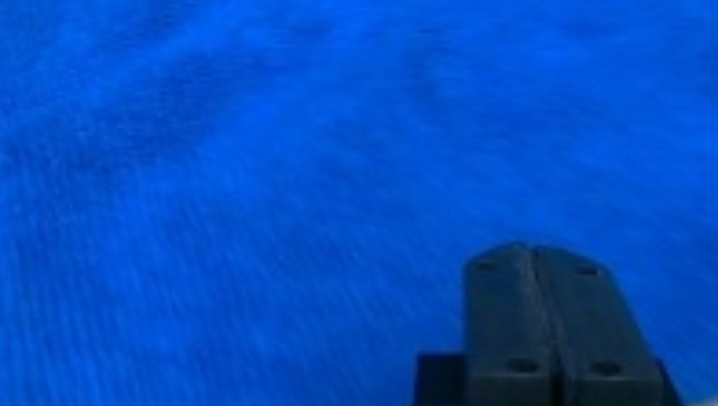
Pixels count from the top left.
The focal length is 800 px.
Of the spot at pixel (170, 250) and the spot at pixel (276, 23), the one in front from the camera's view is the spot at pixel (170, 250).
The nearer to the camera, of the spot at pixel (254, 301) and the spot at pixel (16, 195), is the spot at pixel (254, 301).
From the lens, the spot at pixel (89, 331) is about 0.14 m away.
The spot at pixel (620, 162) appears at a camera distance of 0.15 m.
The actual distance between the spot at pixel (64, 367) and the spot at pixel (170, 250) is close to 0.03 m.
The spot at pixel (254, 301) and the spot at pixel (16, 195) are 0.06 m apart.
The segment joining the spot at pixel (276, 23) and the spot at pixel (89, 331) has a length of 0.08 m.
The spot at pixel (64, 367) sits 0.14 m from the camera.
